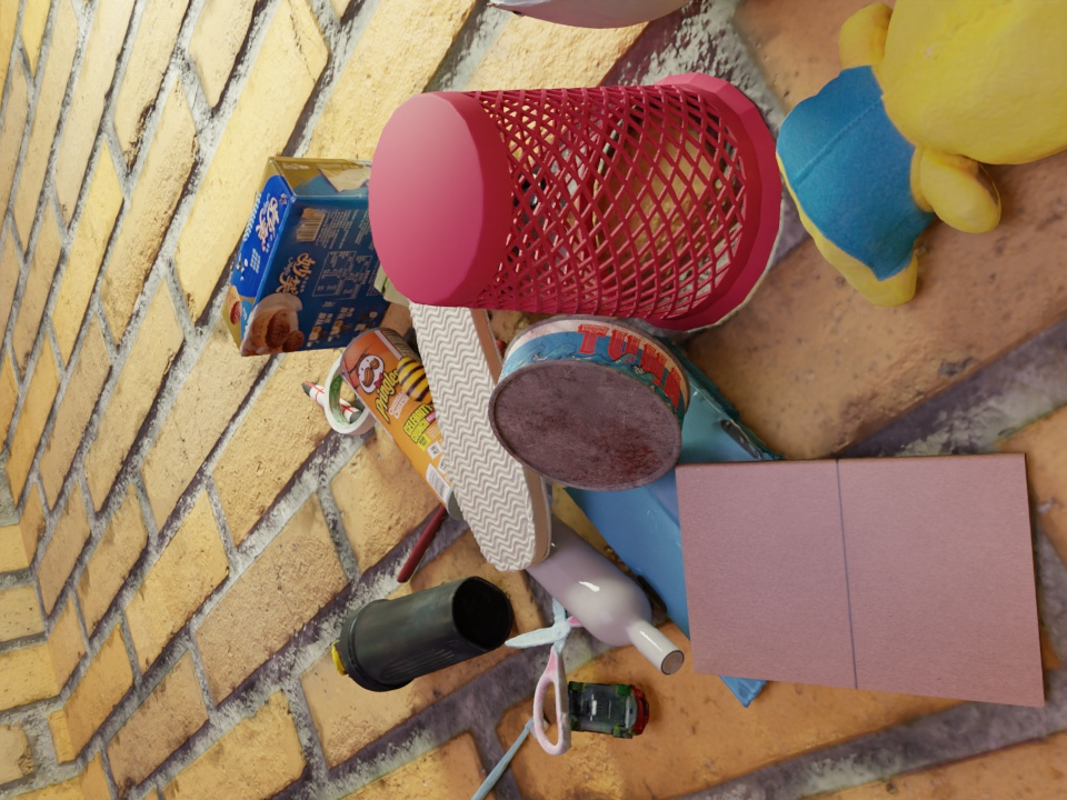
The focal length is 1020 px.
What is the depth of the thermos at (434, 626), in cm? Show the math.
Edges: (336, 665), (507, 596)
Real size across the line of sight ≈ 18.5 cm
Apparent size = √((507 − 336)² + (665 − 596)²) = 184 px
Depth = focal length × real size ÷ apparent size = 1020 × 18.5 ÷ 184 = 102.6 cm
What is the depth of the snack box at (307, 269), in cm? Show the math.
Edges: (307, 159), (307, 350)
Real size across the line of sight ≈ 19.2 cm
Apparent size = 350 − 159 = 191 px
Depth = focal length × real size ÷ apparent size = 1020 × 19.2 ÷ 191 = 102.5 cm
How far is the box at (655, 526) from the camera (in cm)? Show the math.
Edges: (569, 487), (751, 702)
Real size across the line of sight ≈ 20.2 cm
Apparent size = √((751 − 569)² + (702 − 487)²) = 282 px
Depth = focal length × real size ÷ apparent size = 1020 × 20.2 ÷ 282 = 73.1 cm
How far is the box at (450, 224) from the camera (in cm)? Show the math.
Edges: (442, 155), (442, 306)
Real size across the line of sight ≈ 13.8 cm
Apparent size = 306 − 155 = 151 px
Depth = focal length × real size ÷ apparent size = 1020 × 13.8 ÷ 151 = 93.2 cm
